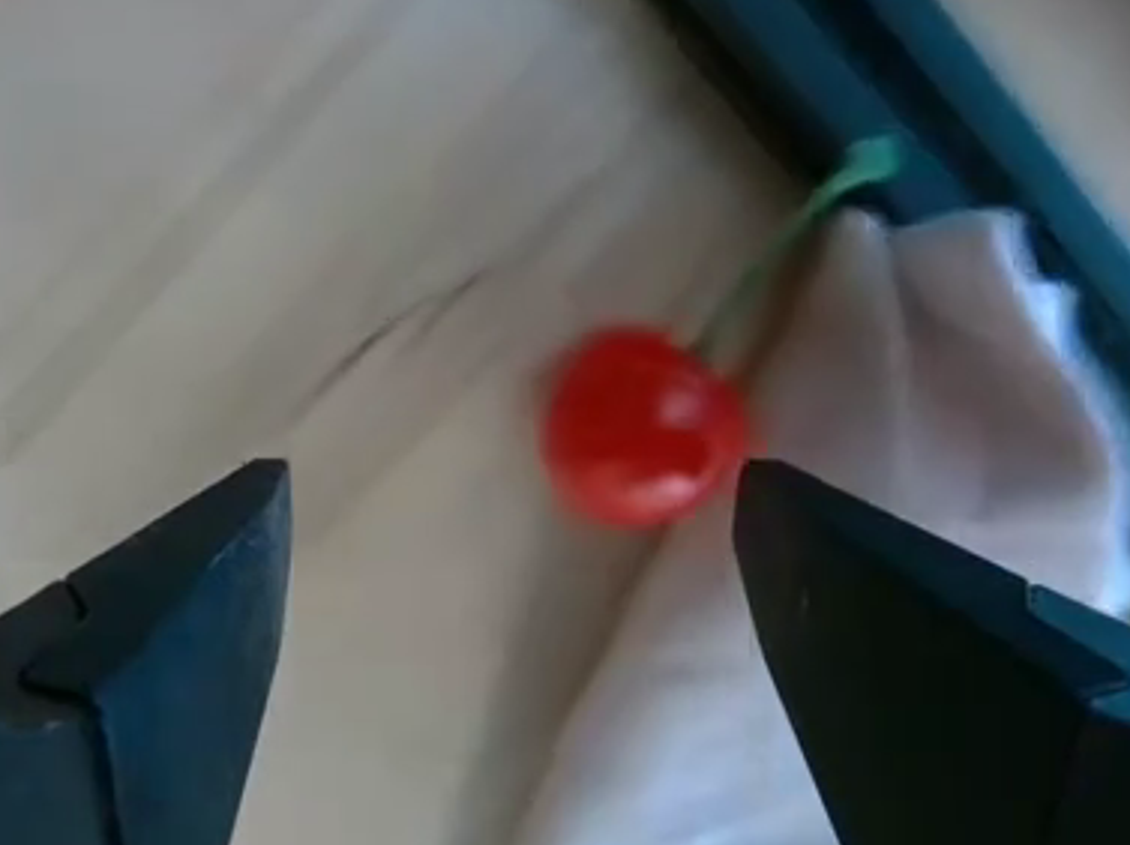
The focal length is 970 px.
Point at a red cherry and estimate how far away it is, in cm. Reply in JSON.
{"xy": [648, 432], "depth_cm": 12.5}
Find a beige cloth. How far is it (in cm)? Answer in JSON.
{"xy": [933, 403], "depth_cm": 11.1}
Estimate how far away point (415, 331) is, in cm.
13.0
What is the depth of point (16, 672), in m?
0.06
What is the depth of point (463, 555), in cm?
13.7
